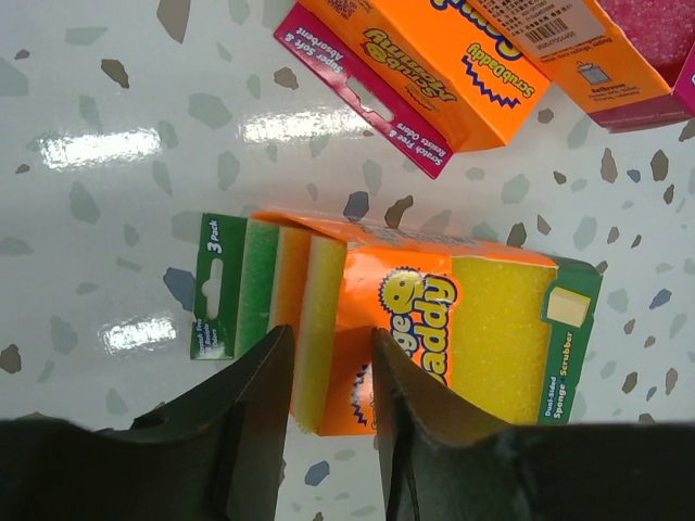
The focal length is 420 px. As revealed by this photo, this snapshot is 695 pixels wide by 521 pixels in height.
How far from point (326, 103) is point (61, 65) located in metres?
0.10

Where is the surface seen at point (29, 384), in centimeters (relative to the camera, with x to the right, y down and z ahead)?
(-13.9, 5.2, 17.9)

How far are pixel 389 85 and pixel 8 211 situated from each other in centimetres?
16.7

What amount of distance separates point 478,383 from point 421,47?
0.13m

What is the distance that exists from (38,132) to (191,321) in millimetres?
96

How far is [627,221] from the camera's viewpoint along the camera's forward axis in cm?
25.9

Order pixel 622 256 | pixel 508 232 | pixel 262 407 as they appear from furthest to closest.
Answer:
pixel 622 256
pixel 508 232
pixel 262 407

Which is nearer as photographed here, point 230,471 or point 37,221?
point 230,471

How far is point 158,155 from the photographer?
0.579 ft

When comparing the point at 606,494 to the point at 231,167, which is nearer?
the point at 606,494

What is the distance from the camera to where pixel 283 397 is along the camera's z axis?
11.8 centimetres

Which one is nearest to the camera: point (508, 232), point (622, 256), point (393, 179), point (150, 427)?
point (150, 427)

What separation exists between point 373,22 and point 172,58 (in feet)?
0.27

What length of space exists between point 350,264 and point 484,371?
0.235ft

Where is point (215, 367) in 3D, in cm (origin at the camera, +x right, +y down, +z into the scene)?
(-6.6, 4.9, 20.1)

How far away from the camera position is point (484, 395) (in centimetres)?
16.5

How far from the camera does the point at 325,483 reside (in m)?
0.23

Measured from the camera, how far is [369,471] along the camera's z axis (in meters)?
0.24

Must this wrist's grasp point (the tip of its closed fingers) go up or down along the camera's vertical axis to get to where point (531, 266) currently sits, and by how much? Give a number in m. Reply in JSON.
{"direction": "up", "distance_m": 0.023}

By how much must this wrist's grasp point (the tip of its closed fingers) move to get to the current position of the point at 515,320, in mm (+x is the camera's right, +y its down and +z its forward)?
(71, -2, 16)

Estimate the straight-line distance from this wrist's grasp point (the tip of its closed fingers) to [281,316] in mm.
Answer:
26

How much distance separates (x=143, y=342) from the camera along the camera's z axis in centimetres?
18.9

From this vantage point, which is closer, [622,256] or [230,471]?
[230,471]

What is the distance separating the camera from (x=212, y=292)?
194 millimetres

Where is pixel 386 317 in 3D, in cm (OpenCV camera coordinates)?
(1.1, 1.8, 14.3)

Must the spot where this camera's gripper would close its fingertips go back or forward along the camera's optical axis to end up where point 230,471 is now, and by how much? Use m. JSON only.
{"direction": "back", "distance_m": 0.081}

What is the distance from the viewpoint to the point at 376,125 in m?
0.20
